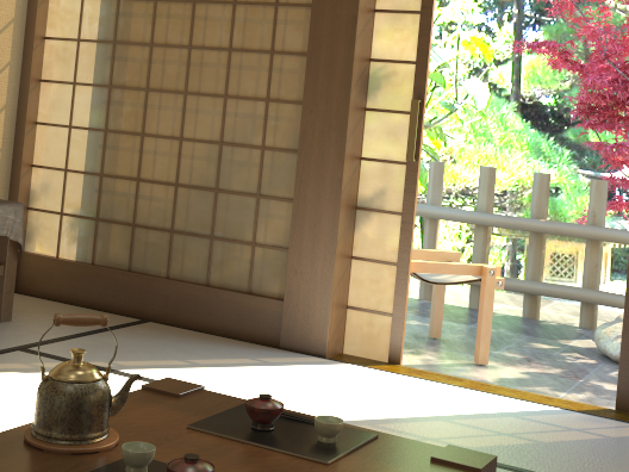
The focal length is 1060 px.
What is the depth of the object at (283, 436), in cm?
270.1
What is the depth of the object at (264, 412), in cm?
269.9
